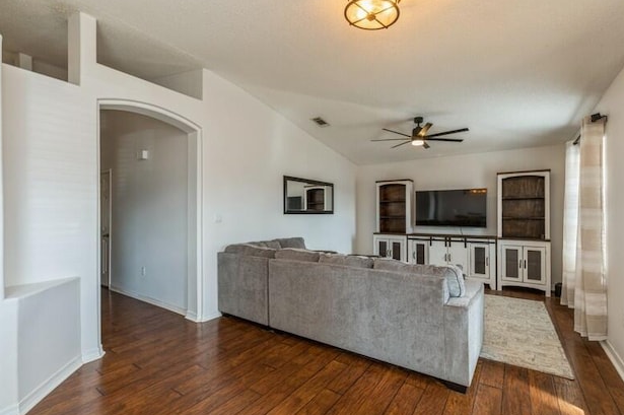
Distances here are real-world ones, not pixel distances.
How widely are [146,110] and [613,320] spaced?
4.95m

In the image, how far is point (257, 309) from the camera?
362cm

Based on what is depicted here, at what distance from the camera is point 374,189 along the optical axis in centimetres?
717

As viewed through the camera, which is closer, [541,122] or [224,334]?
[224,334]

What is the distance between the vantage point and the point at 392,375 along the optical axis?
8.55 ft

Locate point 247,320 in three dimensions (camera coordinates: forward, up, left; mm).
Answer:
(3783, -1334, 772)

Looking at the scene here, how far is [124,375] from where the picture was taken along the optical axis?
2.58 meters

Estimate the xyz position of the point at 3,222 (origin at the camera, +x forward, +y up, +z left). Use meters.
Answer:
(2.18, -0.10, 2.13)

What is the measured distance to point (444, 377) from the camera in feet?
7.94

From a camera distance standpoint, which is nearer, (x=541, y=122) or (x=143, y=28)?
(x=143, y=28)

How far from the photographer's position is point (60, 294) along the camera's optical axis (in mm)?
2523

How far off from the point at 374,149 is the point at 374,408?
4.83 meters

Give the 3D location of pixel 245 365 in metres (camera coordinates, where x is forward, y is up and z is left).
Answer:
(2.76, -1.37, 0.58)

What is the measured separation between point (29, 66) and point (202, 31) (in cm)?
239

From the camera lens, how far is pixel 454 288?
101 inches

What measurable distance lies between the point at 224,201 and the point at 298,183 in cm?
167

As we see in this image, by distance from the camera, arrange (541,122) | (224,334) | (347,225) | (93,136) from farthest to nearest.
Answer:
(347,225), (541,122), (224,334), (93,136)

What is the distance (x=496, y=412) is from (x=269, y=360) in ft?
5.78

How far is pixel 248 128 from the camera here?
4.56 meters

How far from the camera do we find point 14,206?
240 centimetres

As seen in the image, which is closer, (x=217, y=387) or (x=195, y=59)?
(x=217, y=387)

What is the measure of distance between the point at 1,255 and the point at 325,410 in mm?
2373

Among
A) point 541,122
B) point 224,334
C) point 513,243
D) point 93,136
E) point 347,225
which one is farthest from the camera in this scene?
point 347,225
